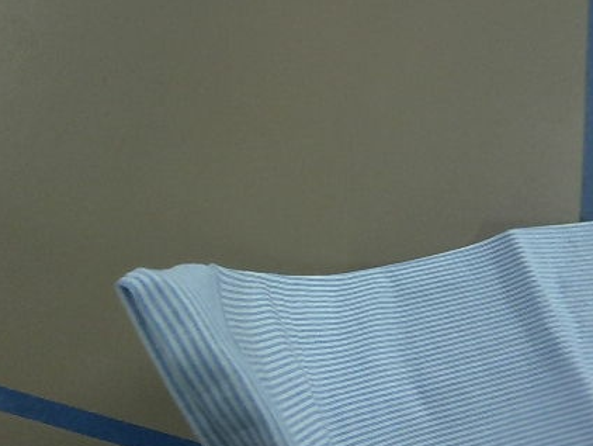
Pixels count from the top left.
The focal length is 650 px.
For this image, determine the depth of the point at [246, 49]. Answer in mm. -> Maybe 407mm.
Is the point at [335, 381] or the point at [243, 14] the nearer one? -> It looks like the point at [335, 381] is nearer.
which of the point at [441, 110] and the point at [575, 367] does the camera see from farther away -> The farther one is the point at [441, 110].
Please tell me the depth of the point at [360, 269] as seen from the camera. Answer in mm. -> About 354mm from the camera.
